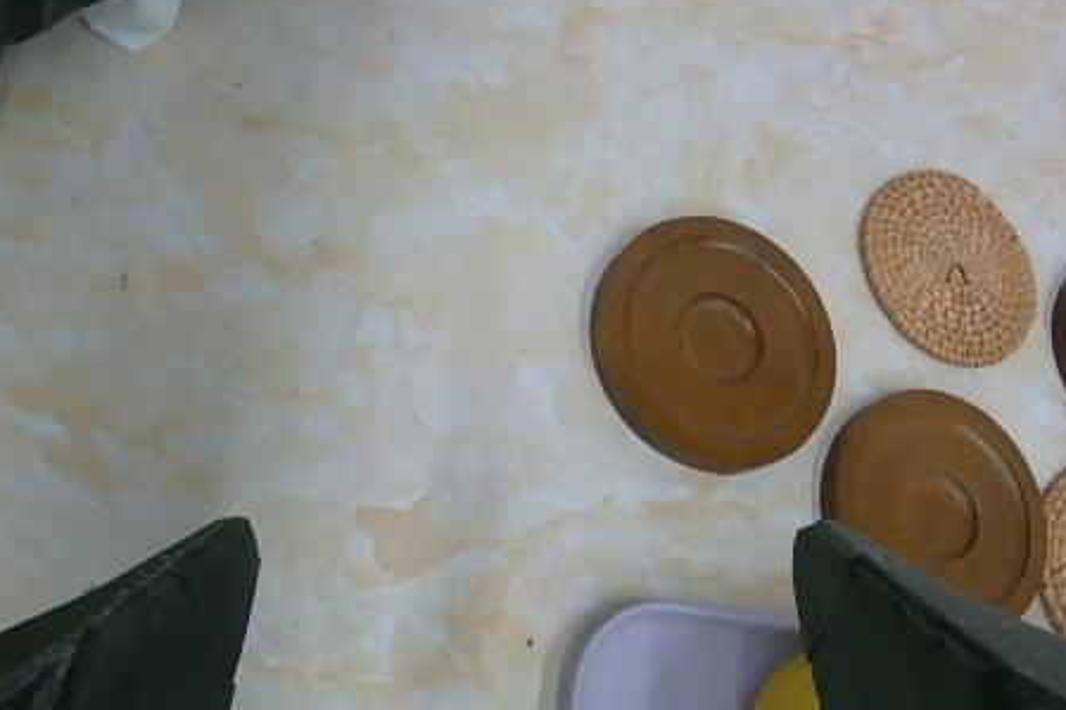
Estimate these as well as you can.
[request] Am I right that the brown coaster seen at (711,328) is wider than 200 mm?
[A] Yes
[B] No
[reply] [B] No
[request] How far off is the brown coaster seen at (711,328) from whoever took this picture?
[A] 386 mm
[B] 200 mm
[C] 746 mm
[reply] [A] 386 mm
